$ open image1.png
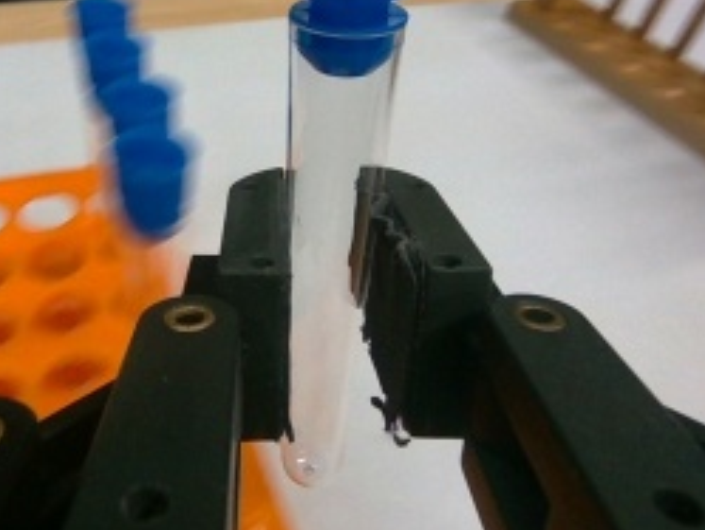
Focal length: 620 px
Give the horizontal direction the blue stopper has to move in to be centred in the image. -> right
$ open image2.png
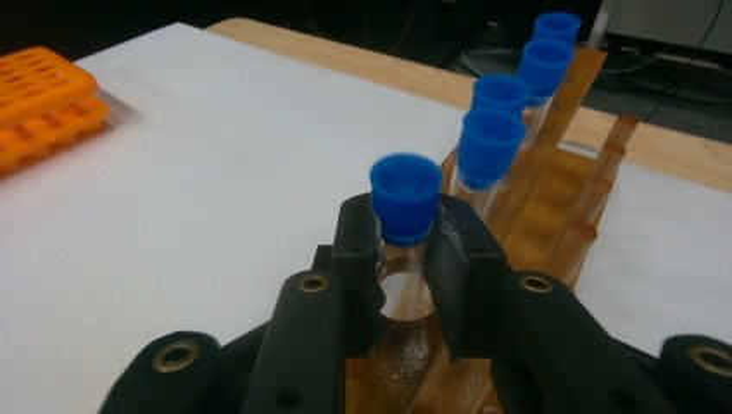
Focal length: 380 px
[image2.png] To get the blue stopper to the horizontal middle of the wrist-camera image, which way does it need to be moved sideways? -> left
